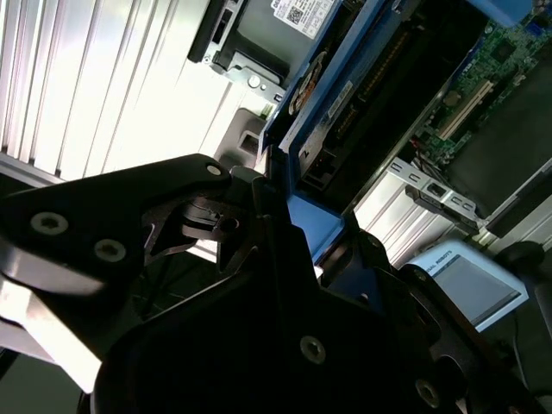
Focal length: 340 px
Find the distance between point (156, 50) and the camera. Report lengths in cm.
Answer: about 43.2 centimeters
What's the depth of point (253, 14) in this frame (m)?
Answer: about 0.270 meters
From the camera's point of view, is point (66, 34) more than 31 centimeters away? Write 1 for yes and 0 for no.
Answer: 1
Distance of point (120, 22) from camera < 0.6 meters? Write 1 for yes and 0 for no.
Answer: 1
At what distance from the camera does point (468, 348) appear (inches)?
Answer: about 3.9 inches
